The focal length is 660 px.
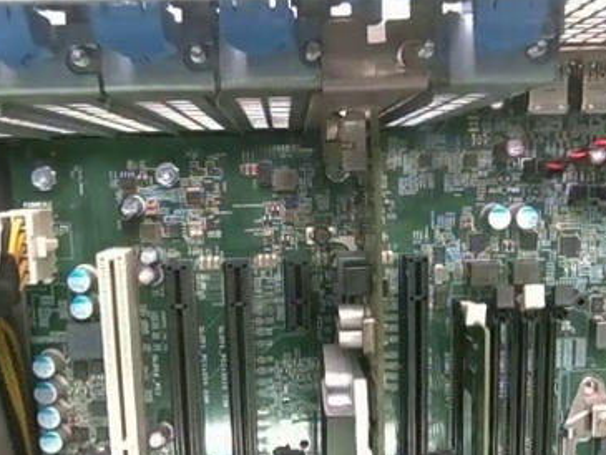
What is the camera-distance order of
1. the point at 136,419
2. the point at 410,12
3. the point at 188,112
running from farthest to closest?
the point at 136,419
the point at 188,112
the point at 410,12

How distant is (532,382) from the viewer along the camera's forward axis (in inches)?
9.24

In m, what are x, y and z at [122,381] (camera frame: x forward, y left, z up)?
(0.221, 0.061, -0.052)

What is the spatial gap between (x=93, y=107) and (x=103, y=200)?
0.315 ft

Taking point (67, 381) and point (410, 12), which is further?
point (67, 381)

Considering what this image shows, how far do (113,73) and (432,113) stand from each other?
91 mm

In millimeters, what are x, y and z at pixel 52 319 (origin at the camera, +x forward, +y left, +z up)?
(230, 88, -33)

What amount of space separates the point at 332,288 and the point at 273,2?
5.50 inches

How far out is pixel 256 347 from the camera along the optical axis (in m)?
0.233

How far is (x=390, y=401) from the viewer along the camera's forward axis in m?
0.234

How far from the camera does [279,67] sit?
0.121 metres

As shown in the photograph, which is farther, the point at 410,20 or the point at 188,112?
the point at 188,112

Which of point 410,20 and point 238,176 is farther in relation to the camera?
point 238,176

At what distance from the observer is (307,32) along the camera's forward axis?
0.119 m

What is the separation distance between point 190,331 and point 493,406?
114 millimetres

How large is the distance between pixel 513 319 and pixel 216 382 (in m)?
0.108

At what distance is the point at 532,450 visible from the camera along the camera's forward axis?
9.32 inches

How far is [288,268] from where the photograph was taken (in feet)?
0.750

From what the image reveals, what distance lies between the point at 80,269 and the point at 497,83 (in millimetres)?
156

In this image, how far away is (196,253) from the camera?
230 mm

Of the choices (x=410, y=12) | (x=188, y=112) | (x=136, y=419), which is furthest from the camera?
(x=136, y=419)

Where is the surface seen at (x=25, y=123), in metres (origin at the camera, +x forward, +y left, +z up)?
(0.172, 0.071, 0.027)

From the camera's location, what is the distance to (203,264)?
231 millimetres
